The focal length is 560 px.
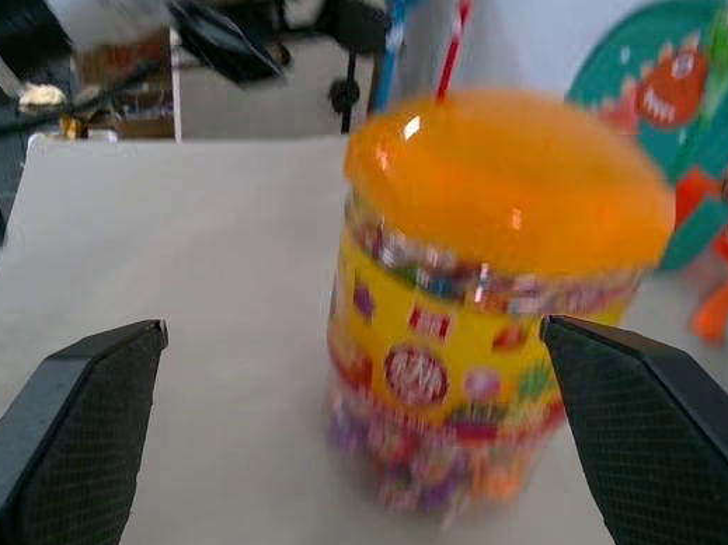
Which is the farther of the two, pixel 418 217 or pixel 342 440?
pixel 342 440

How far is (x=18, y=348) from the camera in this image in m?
0.364

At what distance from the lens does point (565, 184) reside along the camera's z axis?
0.727ft

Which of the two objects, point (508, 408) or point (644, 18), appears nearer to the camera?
point (508, 408)

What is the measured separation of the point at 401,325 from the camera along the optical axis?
256mm

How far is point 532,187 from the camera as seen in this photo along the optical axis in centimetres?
22.0

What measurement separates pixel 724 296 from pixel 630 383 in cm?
57.2

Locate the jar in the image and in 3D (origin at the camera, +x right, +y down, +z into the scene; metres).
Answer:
(494, 293), at (0.054, 0.009, 0.233)

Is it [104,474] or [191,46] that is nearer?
[104,474]

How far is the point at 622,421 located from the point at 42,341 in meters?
0.394

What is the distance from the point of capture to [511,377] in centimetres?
25.6

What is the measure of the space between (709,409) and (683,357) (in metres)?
0.011

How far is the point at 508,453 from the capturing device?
0.974ft

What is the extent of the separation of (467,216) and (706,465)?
16.4 centimetres

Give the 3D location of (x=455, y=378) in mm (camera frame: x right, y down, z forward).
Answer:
(42, 49, 257)

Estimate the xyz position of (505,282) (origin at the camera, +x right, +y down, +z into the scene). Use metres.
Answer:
(0.057, 0.004, 0.230)

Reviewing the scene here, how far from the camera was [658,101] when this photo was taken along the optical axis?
59.1 cm

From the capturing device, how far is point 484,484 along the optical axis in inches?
12.26
